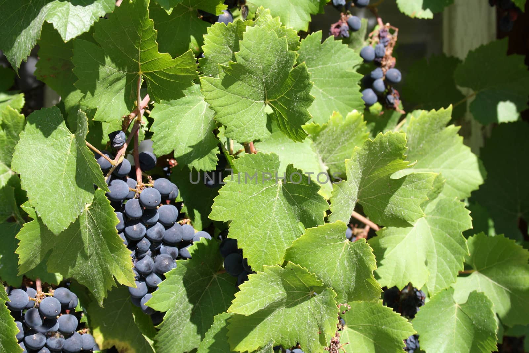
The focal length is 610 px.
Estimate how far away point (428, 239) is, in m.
0.57
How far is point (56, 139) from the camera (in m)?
0.49
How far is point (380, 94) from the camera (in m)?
0.66
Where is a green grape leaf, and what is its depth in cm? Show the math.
Pixel: (57, 167)
Opposite edges: (45, 108), (67, 226)
Apparent span = √((67 − 45)² + (226 − 108)²) = 120 px
True span ≈ 9.5 cm
Distance = focal length × true span / apparent span = 610 × 9.5 / 120 = 48.3 cm
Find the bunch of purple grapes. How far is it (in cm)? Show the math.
Pixel: (380, 73)
Opposite edges: (379, 30), (381, 103)
Apparent span = √((381 − 379)² + (103 − 30)²) = 73 px
True span ≈ 7.7 cm
Distance = focal length × true span / apparent span = 610 × 7.7 / 73 = 64.3 cm
